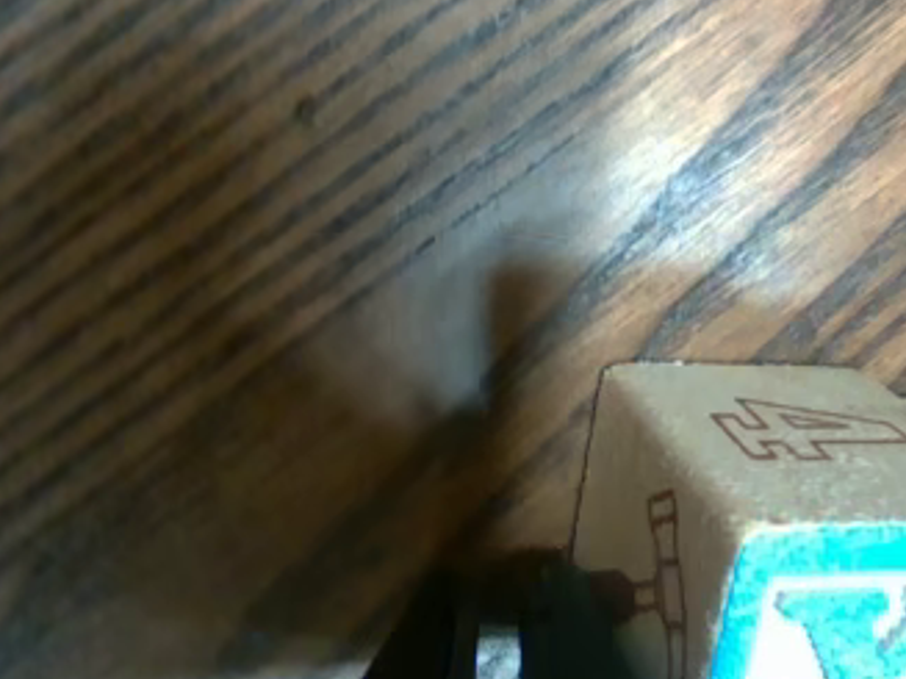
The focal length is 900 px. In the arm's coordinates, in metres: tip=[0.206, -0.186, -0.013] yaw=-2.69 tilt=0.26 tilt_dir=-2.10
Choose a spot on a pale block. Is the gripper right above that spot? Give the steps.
Pale block: at (832, 561)
Spot straight below the gripper: (471, 598)
Offset right in the image ≈ 0.022 m
Offset up in the image ≈ 0.022 m
Image right, in the arm's axes = (cos(yaw), sin(yaw)) = (cos(-2.69), sin(-2.69)) = (-0.900, -0.436)
Image up, in the arm's axes = (-sin(yaw), cos(yaw)) = (0.436, -0.900)
Move = offset right × image right + offset up × image up = 0.022 × (-0.900, -0.436) + 0.022 × (0.436, -0.900) = (-0.010, -0.029) m
New position = tip + move = (0.206, -0.186) + (-0.010, -0.029) = (0.196, -0.215) m
Length of the move = √((-0.010)² + (-0.029)²) = 0.031 m
Lined up (within 0.02 m)? 0.031 ≥ 0.02, so no
